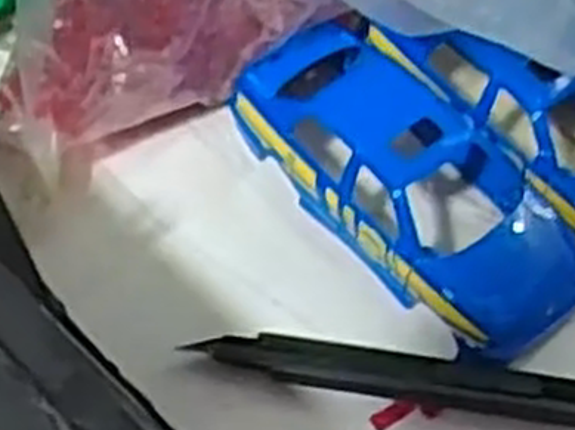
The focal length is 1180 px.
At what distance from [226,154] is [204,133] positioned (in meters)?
0.01

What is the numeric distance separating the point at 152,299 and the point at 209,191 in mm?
49

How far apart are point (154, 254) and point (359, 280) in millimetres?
67

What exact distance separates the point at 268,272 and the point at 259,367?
1.43 inches

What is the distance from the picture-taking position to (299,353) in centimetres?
36.0

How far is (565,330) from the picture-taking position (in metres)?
0.37

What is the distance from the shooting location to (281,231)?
0.39 m

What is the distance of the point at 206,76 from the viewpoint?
1.304 ft

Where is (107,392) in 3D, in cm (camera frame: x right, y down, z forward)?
(-4.0, 3.9, 26.1)

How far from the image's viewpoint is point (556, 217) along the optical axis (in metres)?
0.37

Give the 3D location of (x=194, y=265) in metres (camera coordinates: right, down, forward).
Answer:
(-0.030, 0.016, 0.383)

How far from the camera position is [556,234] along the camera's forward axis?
0.37 metres

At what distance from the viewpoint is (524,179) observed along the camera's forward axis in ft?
1.23

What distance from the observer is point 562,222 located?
370mm

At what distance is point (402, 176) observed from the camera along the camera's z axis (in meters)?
0.36

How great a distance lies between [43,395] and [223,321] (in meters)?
0.11

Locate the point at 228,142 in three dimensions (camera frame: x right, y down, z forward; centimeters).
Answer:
(-2.1, -2.5, 41.5)

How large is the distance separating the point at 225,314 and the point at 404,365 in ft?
0.19
